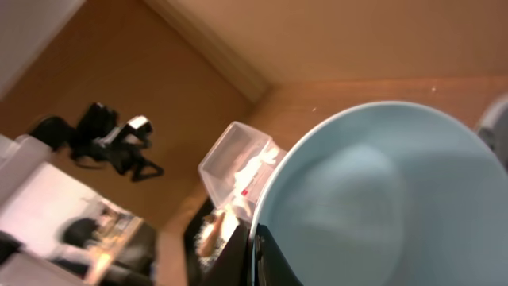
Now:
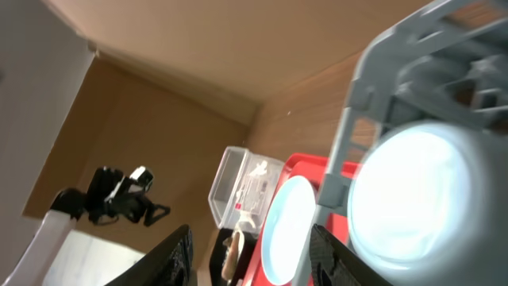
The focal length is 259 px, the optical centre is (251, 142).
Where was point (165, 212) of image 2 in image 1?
[157, 173]
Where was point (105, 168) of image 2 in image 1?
[100, 106]
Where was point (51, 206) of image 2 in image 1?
[31, 132]
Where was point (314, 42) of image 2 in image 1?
[384, 50]
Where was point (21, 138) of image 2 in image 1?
out of view
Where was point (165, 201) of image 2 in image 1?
[146, 154]
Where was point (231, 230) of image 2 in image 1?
[215, 208]
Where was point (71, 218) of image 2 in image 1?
[51, 150]
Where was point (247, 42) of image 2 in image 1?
[305, 22]
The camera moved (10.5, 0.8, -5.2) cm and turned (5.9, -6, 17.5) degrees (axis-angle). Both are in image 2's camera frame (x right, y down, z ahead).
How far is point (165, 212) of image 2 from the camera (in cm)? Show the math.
Match in image 1: (157, 173)
Lens distortion: small
Corrected for the turn = (157, 173) rotated by (-5.9, 6, -17.5) degrees = (202, 222)
Shift in x = 202 - 165 = 37 px
Pixels from centre = 202 - 251 = -49 px
Depth = (focal length * move right - pixels from centre * move ahead) / shift = (259 * 10.5 - (-49) * (-5.2)) / 37 = (2719.5 - 254.8) / 37 = 2464.7 / 37 = 66.6 cm
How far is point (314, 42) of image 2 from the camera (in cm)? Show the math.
Match in image 1: (384, 50)
Lens distortion: small
Corrected for the turn = (384, 50) rotated by (-5.9, 6, -17.5) degrees = (383, 35)
Shift in x = 383 - 314 = 69 px
Pixels from centre = 383 - 251 = 132 px
Depth = (focal length * move right - pixels from centre * move ahead) / shift = (259 * 10.5 - 132 * (-5.2)) / 69 = (2719.5 - (-686.4)) / 69 = 3405.9 / 69 = 49.4 cm
